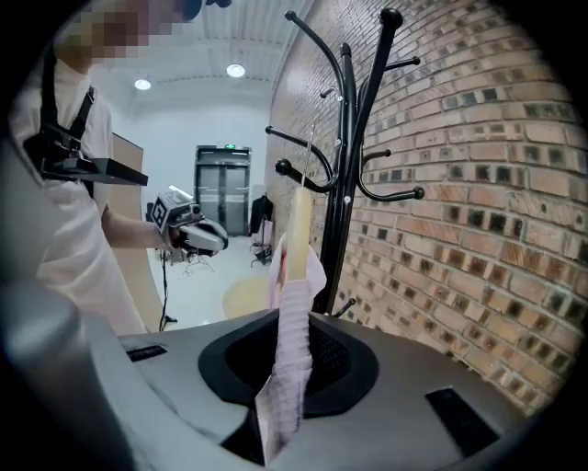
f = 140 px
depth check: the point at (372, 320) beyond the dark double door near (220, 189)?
No
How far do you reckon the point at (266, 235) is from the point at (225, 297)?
1830 mm
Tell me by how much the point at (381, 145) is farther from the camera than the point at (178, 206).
254 mm
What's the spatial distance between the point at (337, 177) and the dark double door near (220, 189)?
4801 mm
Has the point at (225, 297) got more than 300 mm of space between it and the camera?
Yes
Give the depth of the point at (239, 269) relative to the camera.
2640 mm
